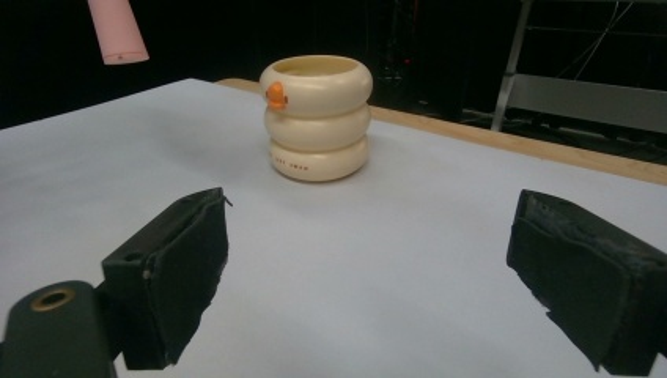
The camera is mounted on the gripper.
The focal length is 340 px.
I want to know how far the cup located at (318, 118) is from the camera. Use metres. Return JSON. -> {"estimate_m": 0.290}
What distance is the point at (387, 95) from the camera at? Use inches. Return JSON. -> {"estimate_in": 74.0}
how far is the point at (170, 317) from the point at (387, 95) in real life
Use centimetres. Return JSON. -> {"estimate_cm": 192.2}
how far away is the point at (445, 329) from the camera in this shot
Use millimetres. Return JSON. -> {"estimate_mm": 194}
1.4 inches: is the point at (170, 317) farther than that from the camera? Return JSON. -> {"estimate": true}
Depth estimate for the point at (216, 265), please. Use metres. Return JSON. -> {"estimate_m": 0.085}
